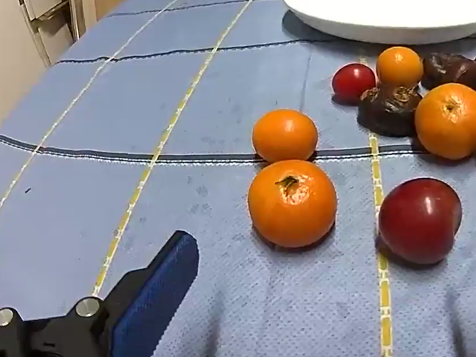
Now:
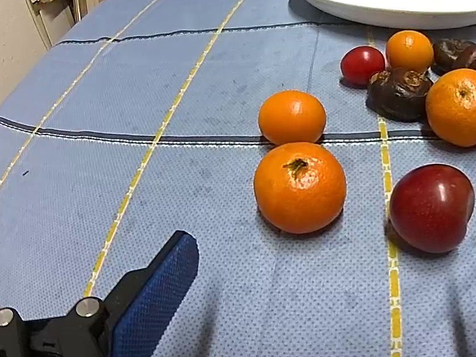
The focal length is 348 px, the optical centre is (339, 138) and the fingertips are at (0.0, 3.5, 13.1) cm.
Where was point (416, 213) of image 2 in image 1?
[404, 226]
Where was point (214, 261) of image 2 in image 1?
[211, 275]
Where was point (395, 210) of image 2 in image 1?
[385, 224]
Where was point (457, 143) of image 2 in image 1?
[446, 156]
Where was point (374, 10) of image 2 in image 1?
[365, 27]
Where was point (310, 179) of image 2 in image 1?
[301, 195]
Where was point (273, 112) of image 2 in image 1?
[266, 131]
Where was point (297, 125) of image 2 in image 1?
[289, 142]
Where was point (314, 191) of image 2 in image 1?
[305, 207]
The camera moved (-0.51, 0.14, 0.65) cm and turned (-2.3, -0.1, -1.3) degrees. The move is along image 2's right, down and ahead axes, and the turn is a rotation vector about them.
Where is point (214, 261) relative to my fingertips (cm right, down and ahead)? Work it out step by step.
In image 1: (211, 275)
Lens distortion: too large to triangulate
Depth ≈ 15.7 cm
Right of the camera ≈ -6.2 cm
Down from the camera ≈ 6.1 cm
Offset = (right, down, depth) − fingertips = (-6.2, 6.1, 15.7) − (0.0, 3.5, 13.1) = (-6.2, 2.6, 2.6) cm
Would the fingertips close on that exact spot? no
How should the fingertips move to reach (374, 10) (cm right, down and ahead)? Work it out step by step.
In image 1: (365, 27)
Lens distortion: small
With the camera's turn undone = (365, 27) rotated by (2.3, 0.1, 1.3) degrees = (369, 12)
Shift in x = 369 − 374 = -5 px, too small to triangulate
Depth ≈ 28.6 cm
Right of the camera ≈ 3.0 cm
Down from the camera ≈ -11.1 cm
Offset = (right, down, depth) − fingertips = (3.0, -11.1, 28.6) − (0.0, 3.5, 13.1) = (3.0, -14.6, 15.5) cm
Would the fingertips close on that exact spot? no
